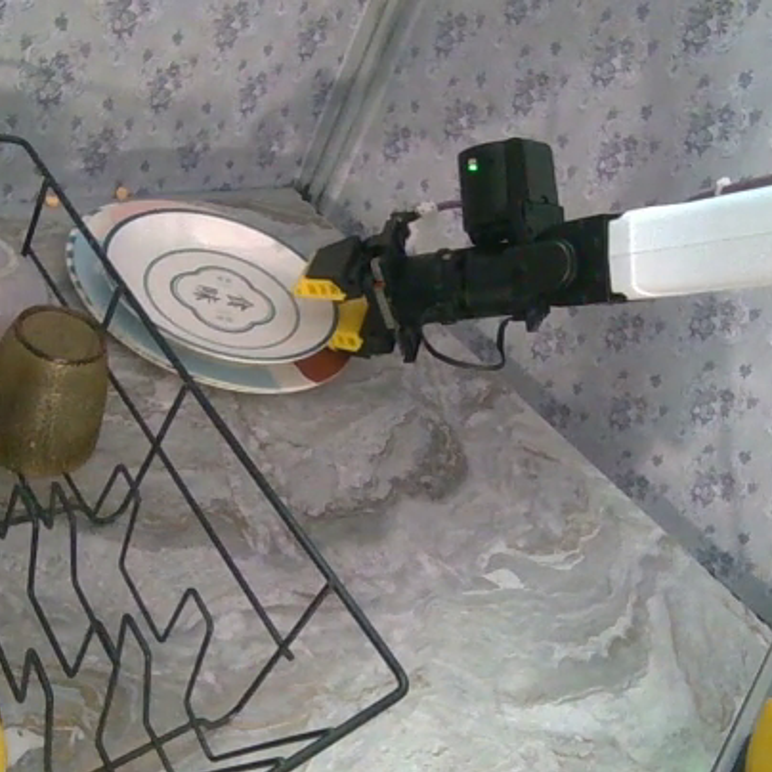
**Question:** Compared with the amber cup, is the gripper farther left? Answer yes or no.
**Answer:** No

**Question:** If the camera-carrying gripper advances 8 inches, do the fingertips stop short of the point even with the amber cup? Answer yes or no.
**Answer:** Yes

